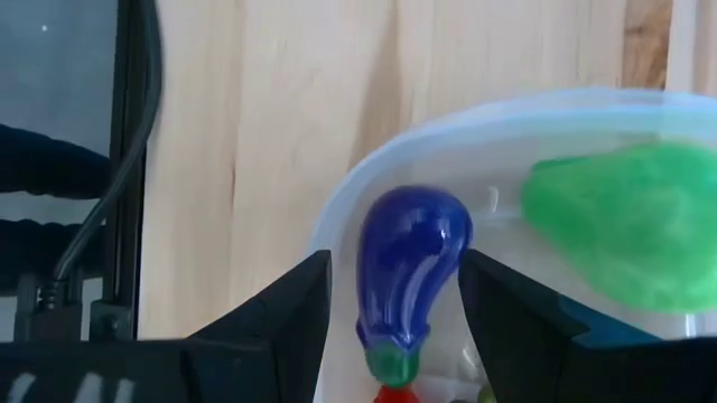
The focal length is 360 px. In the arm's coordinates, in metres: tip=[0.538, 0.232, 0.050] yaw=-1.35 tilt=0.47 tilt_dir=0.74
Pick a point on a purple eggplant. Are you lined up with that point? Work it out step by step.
Purple eggplant: pixel (409, 263)
Where the gripper would land: (404, 260)
Offset right in the image ≈ 0.002 m
Offset up in the image ≈ 0.000 m
Image right, in the arm's axes = (cos(yaw), sin(yaw)) = (cos(-1.35), sin(-1.35)) = (0.219, -0.976)
Image up, in the arm's axes = (-sin(yaw), cos(yaw)) = (0.976, 0.219)
Move = offset right · image right + offset up · image up = 0.002 · (0.219, -0.976) + 0.000 · (0.976, 0.219) = (0.000, -0.002) m
New position = tip + move = (0.538, 0.232) + (0.000, -0.002) = (0.538, 0.230) m
Distance to move = √(0.000² + (-0.002)²) = 0.002 m
Lined up (within 0.02 m)? 0.002 < 0.02, so yes
